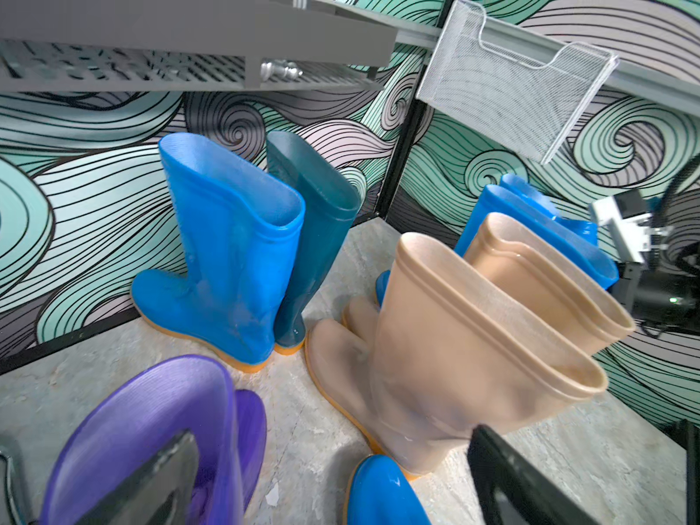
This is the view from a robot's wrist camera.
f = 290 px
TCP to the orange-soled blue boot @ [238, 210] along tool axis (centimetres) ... 18
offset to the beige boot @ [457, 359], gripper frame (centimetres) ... right: 10, down: 8, forward: 12
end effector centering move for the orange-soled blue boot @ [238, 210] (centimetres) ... left: 8, up: 2
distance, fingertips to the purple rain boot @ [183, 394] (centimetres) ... 8
